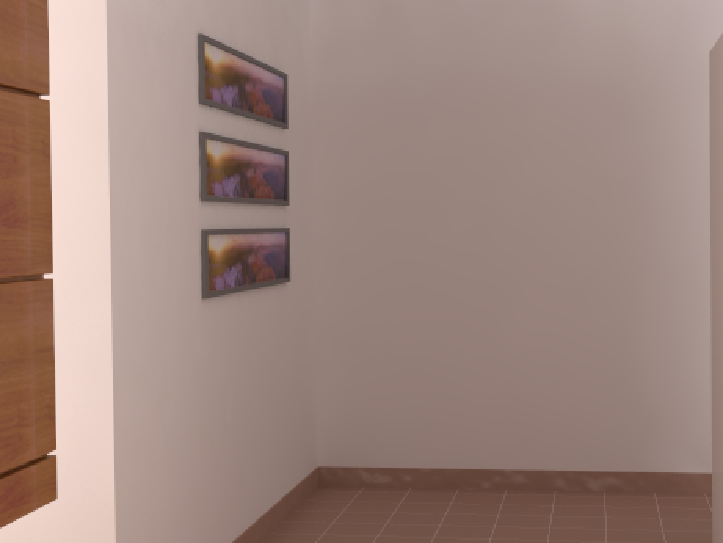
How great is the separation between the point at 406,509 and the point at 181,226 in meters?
2.27

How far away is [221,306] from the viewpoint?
5261 mm

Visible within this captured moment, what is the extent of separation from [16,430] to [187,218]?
2.38 m

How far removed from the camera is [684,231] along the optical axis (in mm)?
6710

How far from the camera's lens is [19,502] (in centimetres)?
250

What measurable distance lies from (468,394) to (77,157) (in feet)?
10.8

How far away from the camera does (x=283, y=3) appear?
250 inches

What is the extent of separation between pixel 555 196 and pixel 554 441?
1.20m

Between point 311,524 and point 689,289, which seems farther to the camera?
point 689,289

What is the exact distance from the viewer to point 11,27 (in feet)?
8.13

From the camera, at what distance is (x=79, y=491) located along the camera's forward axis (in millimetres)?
4096

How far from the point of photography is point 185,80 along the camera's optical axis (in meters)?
4.81

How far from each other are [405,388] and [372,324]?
361mm

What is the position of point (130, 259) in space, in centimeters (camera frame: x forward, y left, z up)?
(423, 70, 4)

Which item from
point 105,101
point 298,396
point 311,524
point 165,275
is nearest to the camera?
point 105,101

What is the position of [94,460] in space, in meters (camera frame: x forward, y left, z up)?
(4.08, 0.78, -0.55)

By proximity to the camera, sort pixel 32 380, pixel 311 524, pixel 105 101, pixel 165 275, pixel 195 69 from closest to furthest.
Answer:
pixel 32 380 < pixel 105 101 < pixel 165 275 < pixel 195 69 < pixel 311 524

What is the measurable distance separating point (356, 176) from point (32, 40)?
443cm

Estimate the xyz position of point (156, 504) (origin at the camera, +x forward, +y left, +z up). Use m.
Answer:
(4.46, 0.66, -0.75)

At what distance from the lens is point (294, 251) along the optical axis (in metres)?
6.53

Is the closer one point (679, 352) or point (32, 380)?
point (32, 380)

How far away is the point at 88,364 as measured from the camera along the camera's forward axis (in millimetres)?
4077

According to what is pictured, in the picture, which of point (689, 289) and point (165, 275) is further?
point (689, 289)
